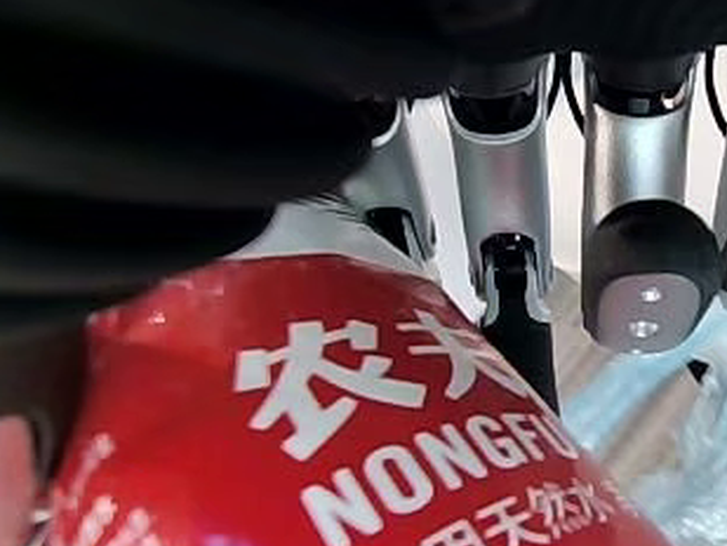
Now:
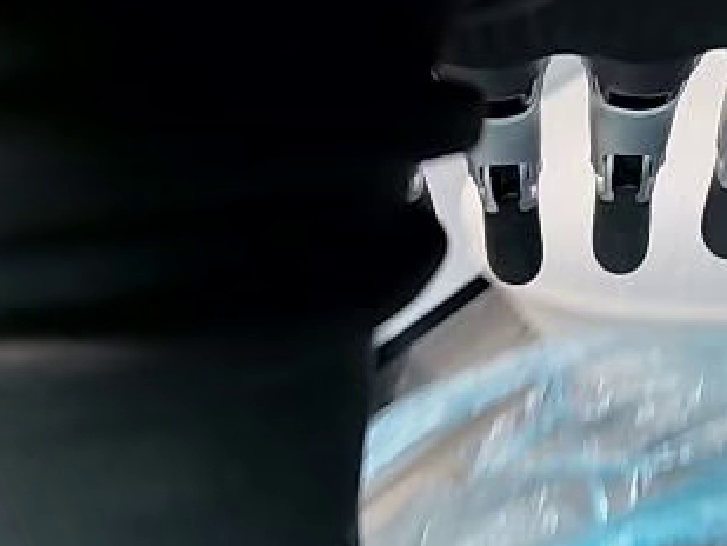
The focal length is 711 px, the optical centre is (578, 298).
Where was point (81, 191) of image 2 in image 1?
on the gripper
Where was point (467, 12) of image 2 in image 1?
on the gripper
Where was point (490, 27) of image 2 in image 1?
on the gripper
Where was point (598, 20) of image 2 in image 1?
on the gripper
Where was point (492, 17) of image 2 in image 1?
on the gripper
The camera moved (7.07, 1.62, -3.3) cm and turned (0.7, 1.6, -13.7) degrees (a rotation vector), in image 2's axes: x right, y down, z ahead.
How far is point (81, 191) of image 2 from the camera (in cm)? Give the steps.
Same point in image 1: it moves with the camera, so can't triangulate
Depth by eye ~ 4.4 cm
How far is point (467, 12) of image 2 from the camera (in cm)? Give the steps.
Same point in image 1: it moves with the camera, so can't triangulate
Depth by eye ~ 6.1 cm
